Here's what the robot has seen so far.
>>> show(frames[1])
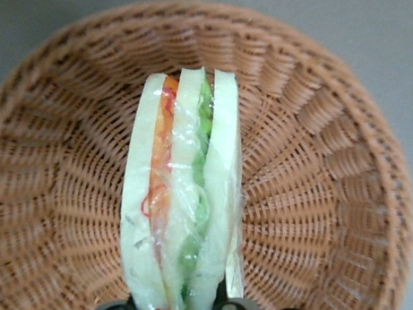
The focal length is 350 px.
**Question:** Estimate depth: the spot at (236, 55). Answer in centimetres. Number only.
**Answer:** 22.4

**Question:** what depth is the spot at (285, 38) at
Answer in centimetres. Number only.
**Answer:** 19.9

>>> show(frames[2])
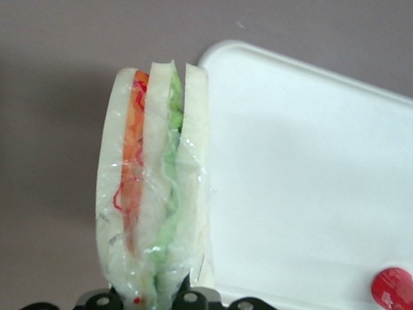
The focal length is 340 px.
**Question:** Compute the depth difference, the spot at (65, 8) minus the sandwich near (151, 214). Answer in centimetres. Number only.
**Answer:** 17.6

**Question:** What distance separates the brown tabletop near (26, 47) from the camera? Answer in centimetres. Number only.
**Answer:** 30.7

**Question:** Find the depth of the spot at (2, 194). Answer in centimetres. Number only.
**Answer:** 33.7

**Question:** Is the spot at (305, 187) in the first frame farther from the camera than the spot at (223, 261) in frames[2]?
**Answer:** no

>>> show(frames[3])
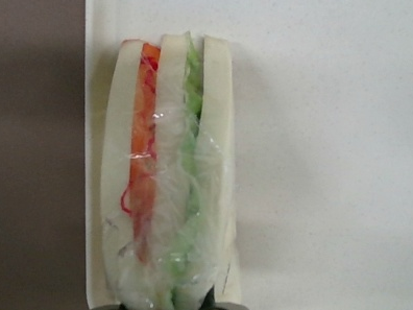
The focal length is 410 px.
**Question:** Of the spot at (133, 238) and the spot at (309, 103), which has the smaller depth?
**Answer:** spot at (133, 238)

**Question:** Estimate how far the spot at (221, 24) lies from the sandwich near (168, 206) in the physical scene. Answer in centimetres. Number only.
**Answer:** 10.1

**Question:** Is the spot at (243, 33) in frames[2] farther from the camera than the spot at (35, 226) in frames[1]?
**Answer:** yes

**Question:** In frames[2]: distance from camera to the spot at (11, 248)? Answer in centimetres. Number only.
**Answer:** 35.1

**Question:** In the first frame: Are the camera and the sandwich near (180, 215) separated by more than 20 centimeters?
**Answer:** no

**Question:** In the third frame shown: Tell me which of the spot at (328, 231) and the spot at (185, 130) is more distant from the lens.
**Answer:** spot at (328, 231)

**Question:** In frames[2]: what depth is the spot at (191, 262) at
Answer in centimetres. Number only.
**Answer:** 12.9

